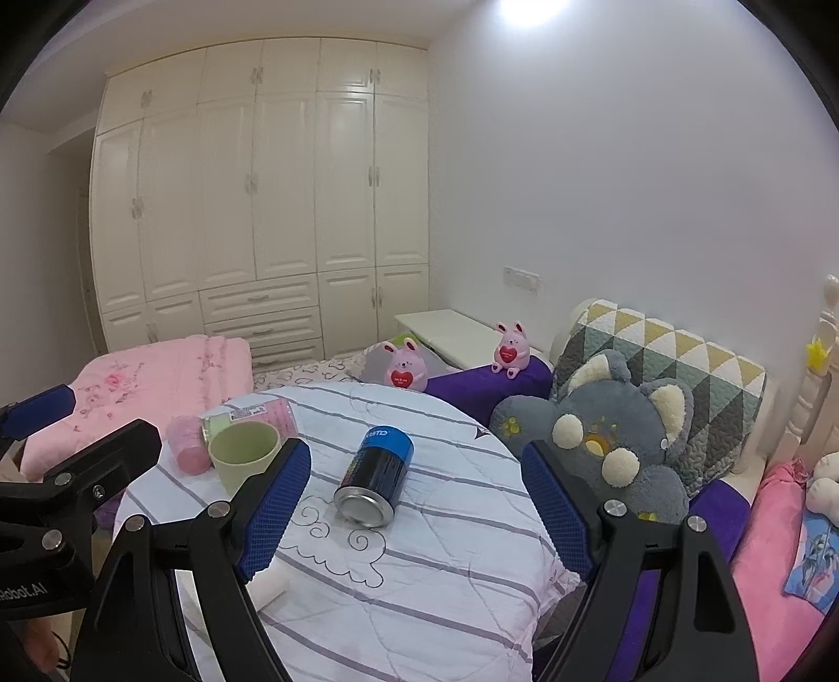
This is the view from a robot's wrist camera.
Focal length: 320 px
Operator: Which one is closer to the lens, the cup or the pink blanket at 158,382, in this image?
Robot: cup
Operator: Do you know how wide the blue can is in cm? Number only.
Robot: 6.0
Operator: Quick one: depth of the blue can in cm? Number only.
Robot: 29.0
